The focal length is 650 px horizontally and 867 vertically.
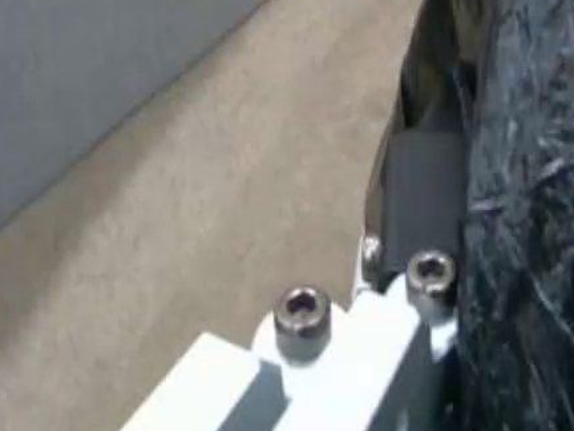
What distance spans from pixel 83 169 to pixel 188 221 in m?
0.13

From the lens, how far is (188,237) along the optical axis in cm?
65.1

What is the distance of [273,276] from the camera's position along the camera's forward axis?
0.61 metres

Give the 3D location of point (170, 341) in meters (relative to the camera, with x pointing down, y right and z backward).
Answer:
(0.078, -0.094, -0.597)

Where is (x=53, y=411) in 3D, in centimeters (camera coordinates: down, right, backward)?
(11.5, -18.0, -58.4)

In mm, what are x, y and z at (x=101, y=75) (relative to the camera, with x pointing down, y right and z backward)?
(-107, -180, -694)

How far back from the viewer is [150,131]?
729mm

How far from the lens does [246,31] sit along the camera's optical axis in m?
0.79

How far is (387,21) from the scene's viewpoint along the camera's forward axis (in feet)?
2.53

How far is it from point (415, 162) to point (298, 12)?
0.71 metres

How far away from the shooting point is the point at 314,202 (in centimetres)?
65.1

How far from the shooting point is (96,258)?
0.65m

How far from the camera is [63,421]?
578 mm

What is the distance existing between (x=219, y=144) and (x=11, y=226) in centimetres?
19.9

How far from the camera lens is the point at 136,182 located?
695 mm
